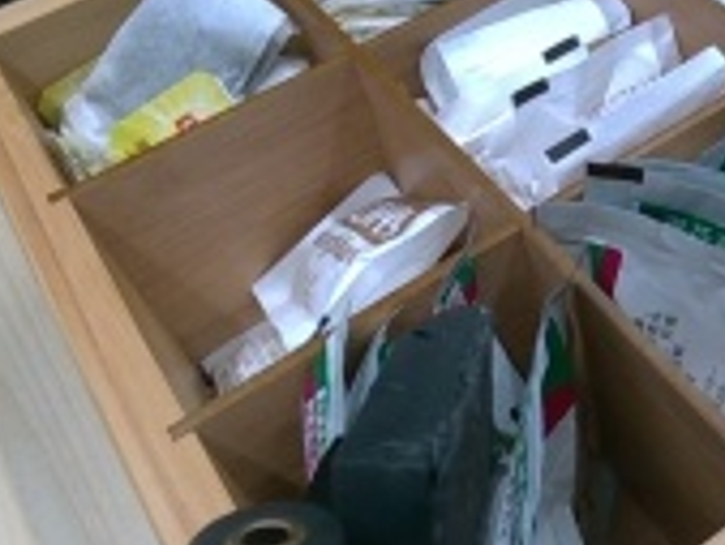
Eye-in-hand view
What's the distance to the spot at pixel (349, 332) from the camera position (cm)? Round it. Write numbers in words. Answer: sixteen centimetres
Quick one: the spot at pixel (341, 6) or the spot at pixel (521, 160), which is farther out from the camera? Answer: the spot at pixel (341, 6)
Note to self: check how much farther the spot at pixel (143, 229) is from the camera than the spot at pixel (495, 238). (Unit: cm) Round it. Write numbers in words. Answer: five centimetres
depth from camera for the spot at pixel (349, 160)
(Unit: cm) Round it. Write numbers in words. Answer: twenty-four centimetres
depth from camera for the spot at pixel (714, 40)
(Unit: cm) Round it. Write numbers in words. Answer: twenty centimetres
